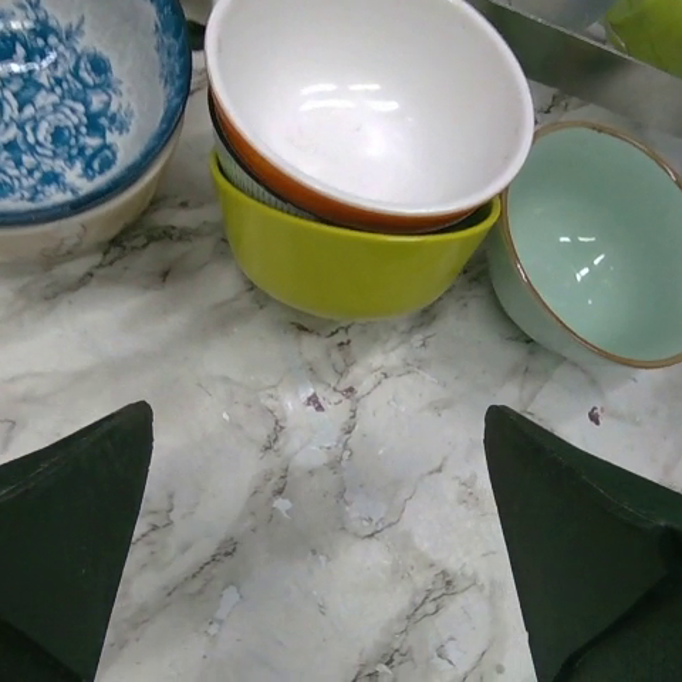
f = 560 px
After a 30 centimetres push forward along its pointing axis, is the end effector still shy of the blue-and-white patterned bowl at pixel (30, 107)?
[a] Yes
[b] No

[b]

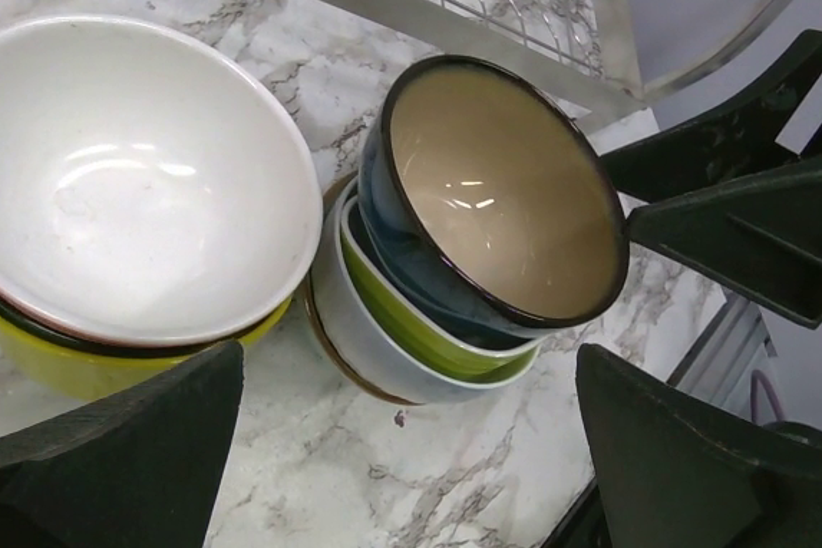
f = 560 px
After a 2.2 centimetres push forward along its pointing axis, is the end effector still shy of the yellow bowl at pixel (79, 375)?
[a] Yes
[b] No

[b]

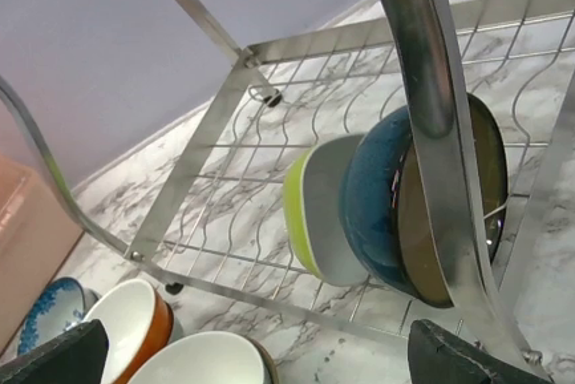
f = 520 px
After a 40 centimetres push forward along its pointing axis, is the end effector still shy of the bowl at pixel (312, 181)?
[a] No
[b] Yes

[a]

